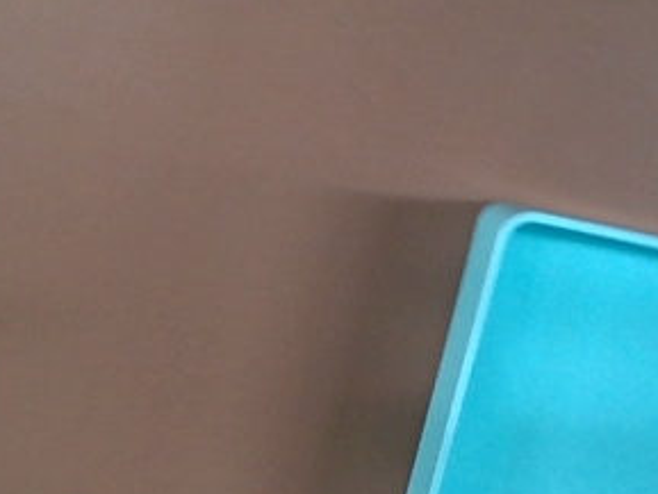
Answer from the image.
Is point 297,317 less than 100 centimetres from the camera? Yes.
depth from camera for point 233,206 48 centimetres.
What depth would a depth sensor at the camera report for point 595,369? 49 centimetres or so.
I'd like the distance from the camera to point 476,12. Its depth is about 46 centimetres.
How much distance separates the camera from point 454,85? Maybe 47 centimetres.
